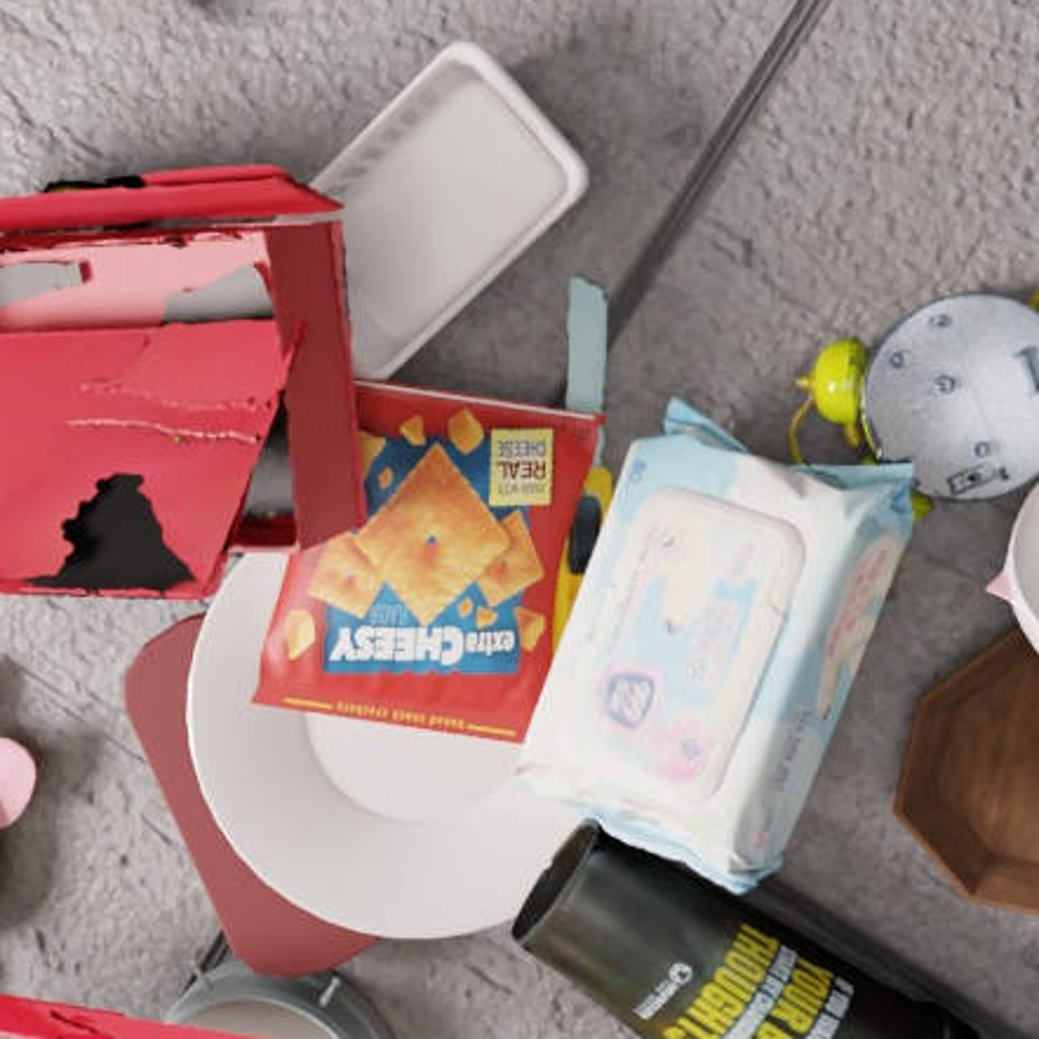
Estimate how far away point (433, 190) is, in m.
0.883
